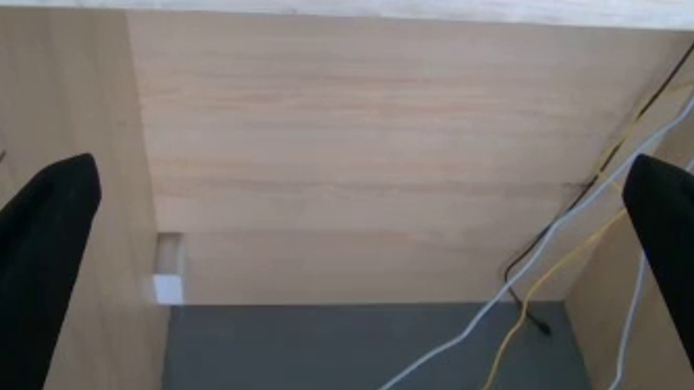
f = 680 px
Tell me the distance between the surface at (169, 241) and the surface at (545, 384). Answer in centimetres. Number only.
69.1
Tell me the distance between the surface at (478, 196) and the surface at (426, 127). Answer in centimetres. Number only.
17.8
Tell me the distance between the surface at (437, 110) and the surface at (485, 142). Answer in centimetres. Number only.
10.0
